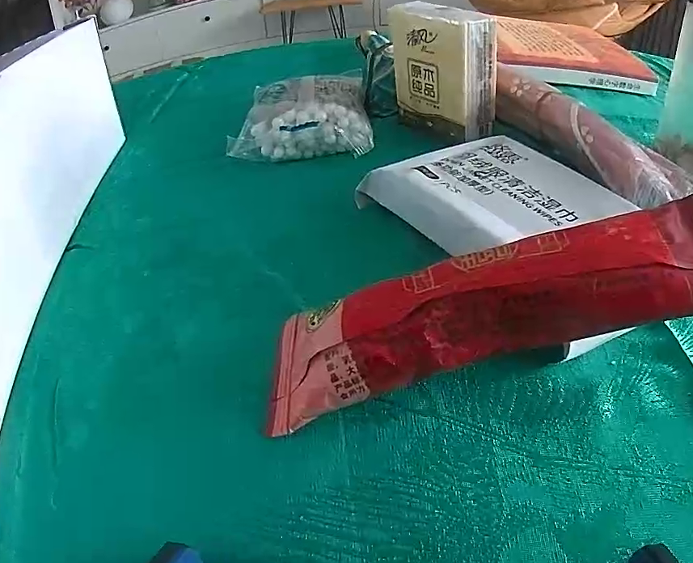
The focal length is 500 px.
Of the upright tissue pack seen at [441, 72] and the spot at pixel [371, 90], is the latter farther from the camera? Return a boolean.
True
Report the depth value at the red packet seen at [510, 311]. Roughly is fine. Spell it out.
One hundred thirteen millimetres.
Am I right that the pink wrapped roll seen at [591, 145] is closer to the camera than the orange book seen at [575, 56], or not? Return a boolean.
True
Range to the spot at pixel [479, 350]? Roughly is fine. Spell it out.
One hundred seventeen millimetres.
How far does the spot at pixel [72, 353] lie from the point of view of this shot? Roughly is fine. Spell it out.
One hundred sixty-six millimetres.
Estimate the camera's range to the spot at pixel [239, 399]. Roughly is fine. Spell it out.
One hundred forty-one millimetres.
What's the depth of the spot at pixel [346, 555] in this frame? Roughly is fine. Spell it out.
One hundred two millimetres.
